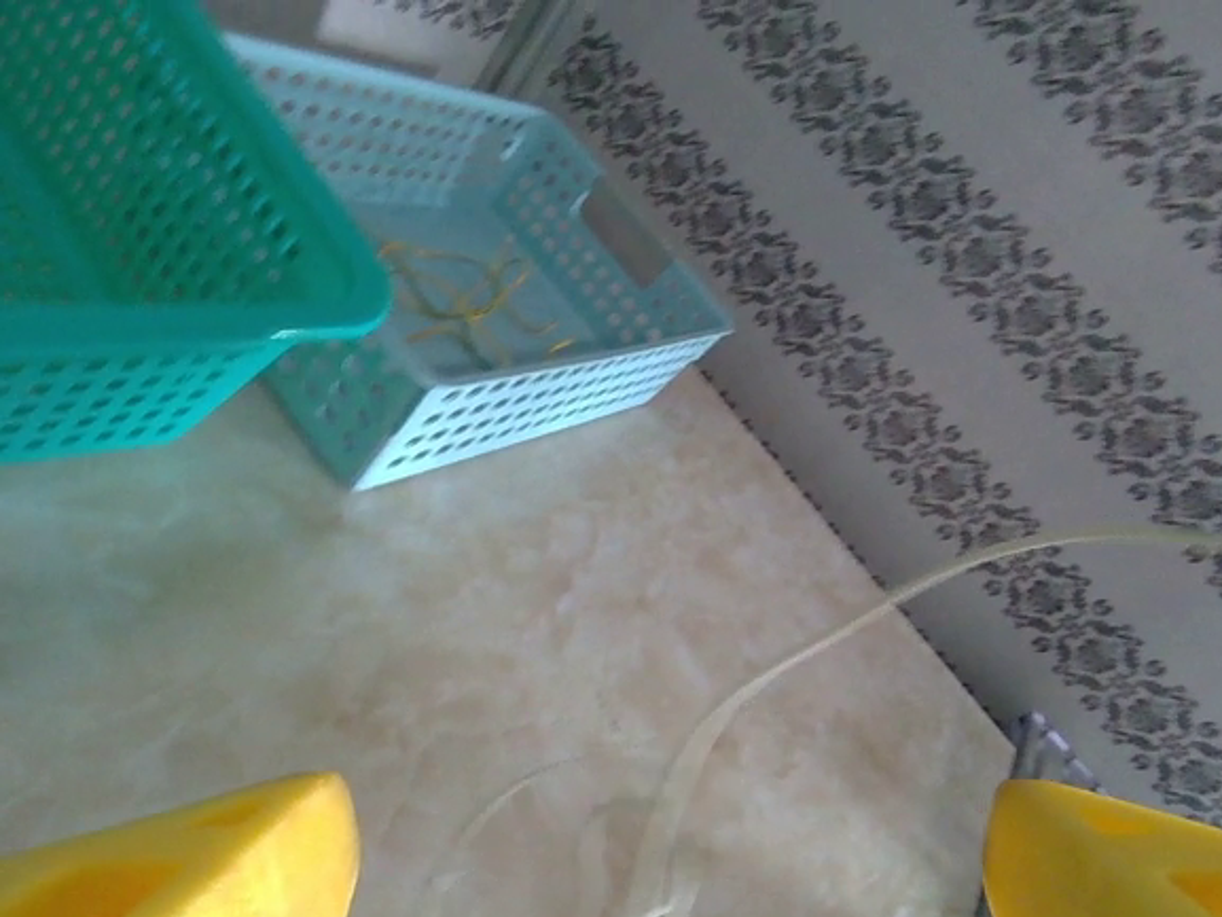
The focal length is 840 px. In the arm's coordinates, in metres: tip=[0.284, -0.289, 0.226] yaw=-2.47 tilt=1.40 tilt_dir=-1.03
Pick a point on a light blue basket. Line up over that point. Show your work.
Light blue basket: pixel (530, 382)
Going straight down, the gripper lands: below the picture
Gap right in the picture ≈ 0.014 m
Gap up in the picture ≈ 0.284 m
Picture right, in the arm's axes = (cos(yaw), sin(yaw)) = (cos(-2.47), sin(-2.47)) = (-0.783, -0.622)
Picture up, in the arm's axes = (-sin(yaw), cos(yaw)) = (0.622, -0.783)
Move = gap right · picture right + gap up · picture up = 0.014 · (-0.783, -0.622) + 0.284 · (0.622, -0.783) = (0.166, -0.231) m
Goal = tip + move = (0.284, -0.289) + (0.166, -0.231) = (0.450, -0.520) m
Length of the move = √(0.166² + (-0.231)²) = 0.284 m
Already lined up (within 0.02 m)? 0.284 ≥ 0.02, so no
